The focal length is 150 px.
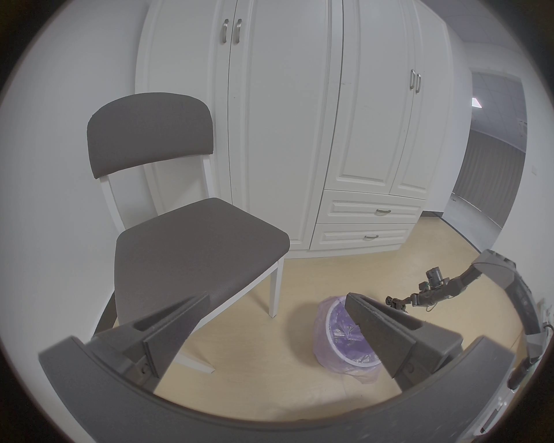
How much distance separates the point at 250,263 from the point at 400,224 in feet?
3.335

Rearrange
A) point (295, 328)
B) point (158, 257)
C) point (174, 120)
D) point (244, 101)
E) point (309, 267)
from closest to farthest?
point (158, 257)
point (174, 120)
point (244, 101)
point (295, 328)
point (309, 267)

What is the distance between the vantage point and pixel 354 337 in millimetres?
399

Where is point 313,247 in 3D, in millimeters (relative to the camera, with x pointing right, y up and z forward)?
(213, -148, 838)

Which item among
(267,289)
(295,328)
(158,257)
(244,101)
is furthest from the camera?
(267,289)

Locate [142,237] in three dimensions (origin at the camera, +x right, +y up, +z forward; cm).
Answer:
(-34.8, -4.1, 30.5)

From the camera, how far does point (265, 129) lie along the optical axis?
19.30 inches

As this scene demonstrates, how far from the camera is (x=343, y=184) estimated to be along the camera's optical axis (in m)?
0.634

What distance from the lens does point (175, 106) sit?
1.040ft

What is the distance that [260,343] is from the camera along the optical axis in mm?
479

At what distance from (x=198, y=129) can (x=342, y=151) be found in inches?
21.47

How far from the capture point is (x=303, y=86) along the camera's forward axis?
16.18 inches

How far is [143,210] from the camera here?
664 mm

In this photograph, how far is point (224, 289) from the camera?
231 millimetres

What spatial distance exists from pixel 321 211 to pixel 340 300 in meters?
0.416

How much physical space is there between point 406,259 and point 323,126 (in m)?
1.098

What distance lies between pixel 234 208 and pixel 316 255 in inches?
24.63

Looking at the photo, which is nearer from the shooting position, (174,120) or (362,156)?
(174,120)

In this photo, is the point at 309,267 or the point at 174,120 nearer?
the point at 174,120

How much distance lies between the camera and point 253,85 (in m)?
0.398

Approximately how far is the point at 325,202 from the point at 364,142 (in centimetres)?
31.9

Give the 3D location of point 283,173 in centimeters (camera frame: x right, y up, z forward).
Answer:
(3.0, 19.8, 58.9)

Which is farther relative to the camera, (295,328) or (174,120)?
(295,328)
